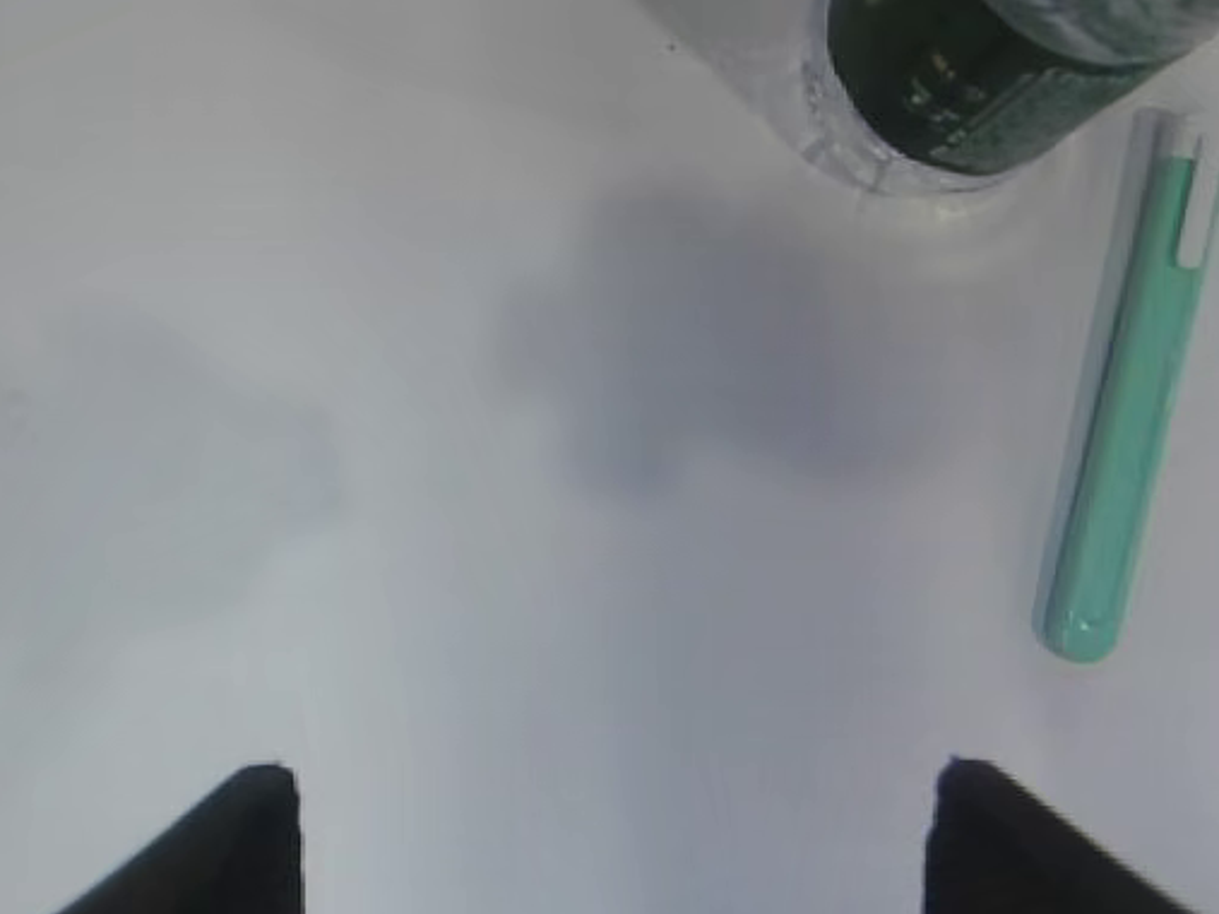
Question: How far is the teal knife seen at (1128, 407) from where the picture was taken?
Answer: ~27.0cm

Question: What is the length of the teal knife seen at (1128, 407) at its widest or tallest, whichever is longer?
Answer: ~12.4cm

